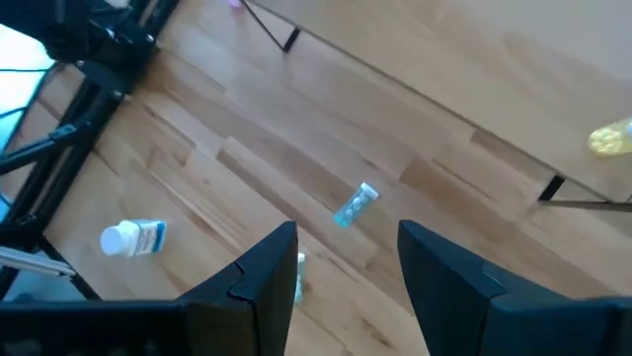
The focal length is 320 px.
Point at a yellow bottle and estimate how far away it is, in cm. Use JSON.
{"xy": [611, 136], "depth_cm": 22.8}
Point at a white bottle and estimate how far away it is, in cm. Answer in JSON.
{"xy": [133, 237], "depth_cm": 44.9}
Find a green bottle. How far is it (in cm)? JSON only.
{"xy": [355, 207], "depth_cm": 43.0}
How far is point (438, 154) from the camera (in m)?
0.409
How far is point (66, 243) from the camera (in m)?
0.556
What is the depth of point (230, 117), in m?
0.487
